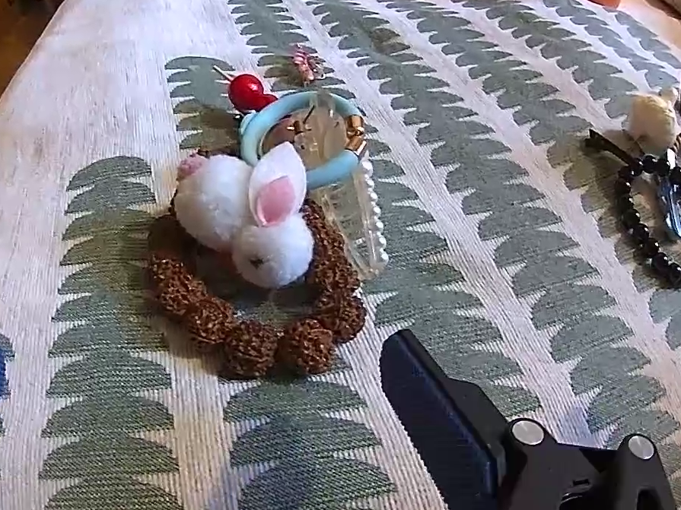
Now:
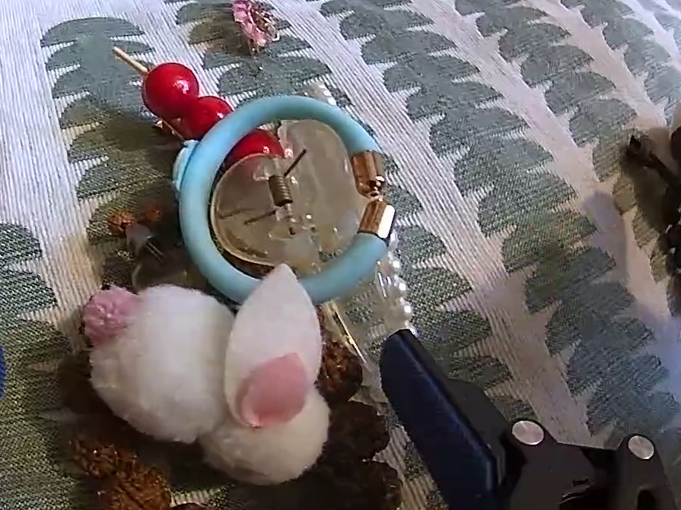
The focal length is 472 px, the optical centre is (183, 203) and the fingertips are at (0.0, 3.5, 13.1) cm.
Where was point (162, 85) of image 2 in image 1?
[241, 86]
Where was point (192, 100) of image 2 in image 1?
[258, 95]
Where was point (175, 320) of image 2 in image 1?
[225, 169]
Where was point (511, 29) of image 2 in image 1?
[495, 73]
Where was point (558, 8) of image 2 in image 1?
[537, 59]
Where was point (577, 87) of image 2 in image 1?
[541, 109]
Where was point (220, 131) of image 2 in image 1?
[271, 108]
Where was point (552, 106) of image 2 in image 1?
[517, 120]
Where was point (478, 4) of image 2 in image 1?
[473, 59]
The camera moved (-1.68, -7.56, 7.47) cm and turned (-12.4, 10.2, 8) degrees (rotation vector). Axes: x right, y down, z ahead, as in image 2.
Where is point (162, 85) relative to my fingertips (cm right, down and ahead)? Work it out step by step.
In image 1: (241, 86)
Lens distortion: small
With the camera's turn undone = (241, 86) rotated by (12.4, -10.2, -8) degrees = (132, -32)
Shift in y = -32 - 85 = -117 px
Pixels from centre = -32 - 203 = -235 px
Depth = (focal length * move down - pixels from centre * move ahead) / shift = (472 * (-7.56) - (-235) * 7.47) / (-117) = (-3568.32 - (-1755.45)) / (-117) = -1812.87 / (-117) = 15.5 cm
Right of the camera = (x - centre x) * depth / focal length = (162 - 183) * 15.5 / 472 = -0.7 cm
Down from the camera = (y - centre y) * depth / focal length = (85 - 203) * 15.5 / 472 = -3.9 cm
Offset = (right, down, depth) - fingertips = (-0.7, -3.9, 15.5) - (0.0, 3.5, 13.1) = (-0.7, -7.4, 2.4) cm
Between the fingers? no
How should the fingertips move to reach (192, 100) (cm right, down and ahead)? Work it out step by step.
In image 1: (258, 95)
Lens distortion: small
With the camera's turn undone = (258, 95) rotated by (12.4, -10.2, -8) degrees = (152, -23)
Shift in y = -23 - 100 = -123 px
Pixels from centre = -23 - 203 = -226 px
Depth = (focal length * move down - pixels from centre * move ahead) / shift = (472 * (-7.56) - (-226) * 7.47) / (-123) = (-3568.32 - (-1688.22)) / (-123) = -1880.1 / (-123) = 15.3 cm
Right of the camera = (x - centre x) * depth / focal length = (192 - 183) * 15.3 / 472 = 0.3 cm
Down from the camera = (y - centre y) * depth / focal length = (100 - 203) * 15.3 / 472 = -3.3 cm
Offset = (right, down, depth) - fingertips = (0.3, -3.3, 15.3) - (0.0, 3.5, 13.1) = (0.3, -6.8, 2.2) cm
Between the fingers? no
